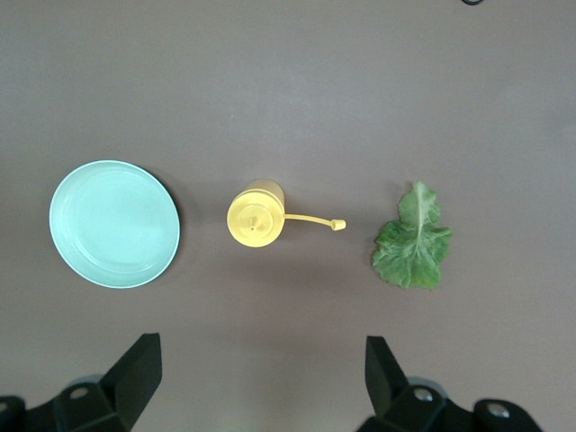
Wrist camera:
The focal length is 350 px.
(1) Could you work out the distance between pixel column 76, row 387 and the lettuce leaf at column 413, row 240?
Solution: roughly 49.2 cm
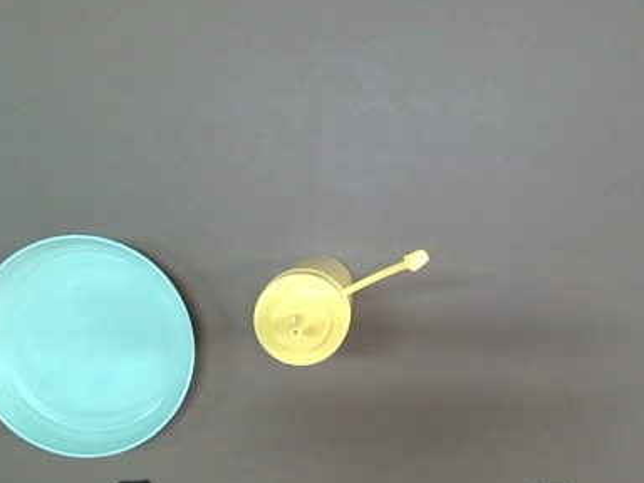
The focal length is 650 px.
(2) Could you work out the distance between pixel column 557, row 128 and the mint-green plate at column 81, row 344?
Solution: roughly 47.0 cm
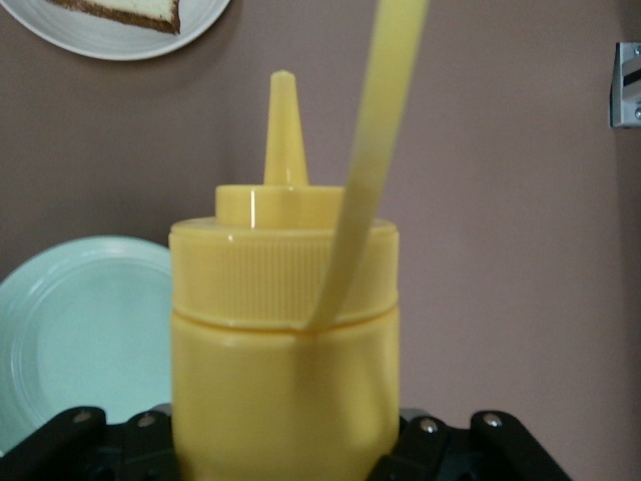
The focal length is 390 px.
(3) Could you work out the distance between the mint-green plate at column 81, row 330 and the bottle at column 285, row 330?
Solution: roughly 30.3 cm
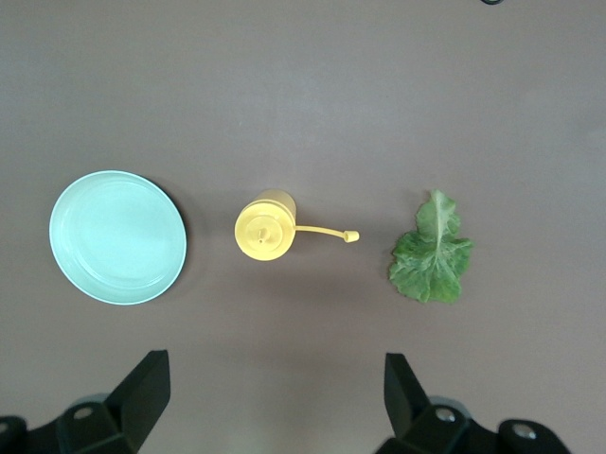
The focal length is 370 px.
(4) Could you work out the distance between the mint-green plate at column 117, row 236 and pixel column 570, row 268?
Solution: roughly 68.4 cm
